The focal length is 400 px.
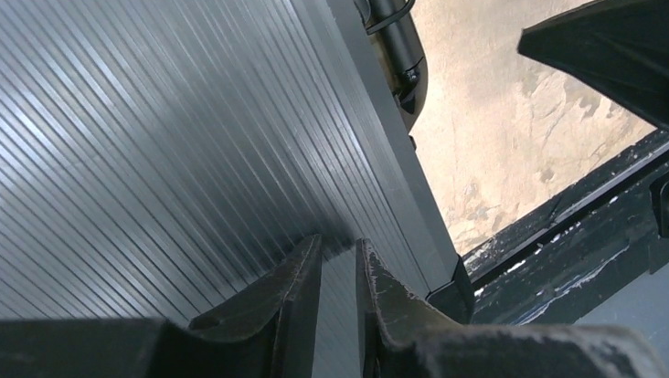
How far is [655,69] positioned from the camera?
0.522ft

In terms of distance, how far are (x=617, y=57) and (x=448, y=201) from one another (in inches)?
5.83

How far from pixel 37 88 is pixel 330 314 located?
12.3 cm

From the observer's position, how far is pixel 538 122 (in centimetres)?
29.1

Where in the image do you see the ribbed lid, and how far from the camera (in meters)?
(148, 113), 0.119 meters

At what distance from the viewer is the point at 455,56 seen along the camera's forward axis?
250mm

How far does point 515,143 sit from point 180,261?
25.3 cm

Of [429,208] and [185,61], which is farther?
[429,208]

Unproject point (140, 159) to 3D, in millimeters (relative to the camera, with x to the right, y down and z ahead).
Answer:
(-59, -9, 122)

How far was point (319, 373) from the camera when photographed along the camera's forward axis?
170mm

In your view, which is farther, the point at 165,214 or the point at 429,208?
the point at 429,208

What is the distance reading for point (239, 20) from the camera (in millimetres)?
118

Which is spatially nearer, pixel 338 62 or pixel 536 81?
pixel 338 62

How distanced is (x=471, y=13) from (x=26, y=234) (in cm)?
25.0

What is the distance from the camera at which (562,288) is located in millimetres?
363

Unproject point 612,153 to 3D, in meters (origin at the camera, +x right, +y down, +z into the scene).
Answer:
(0.245, -0.031, 0.330)

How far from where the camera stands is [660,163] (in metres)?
0.353

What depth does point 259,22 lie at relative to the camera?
0.120 meters
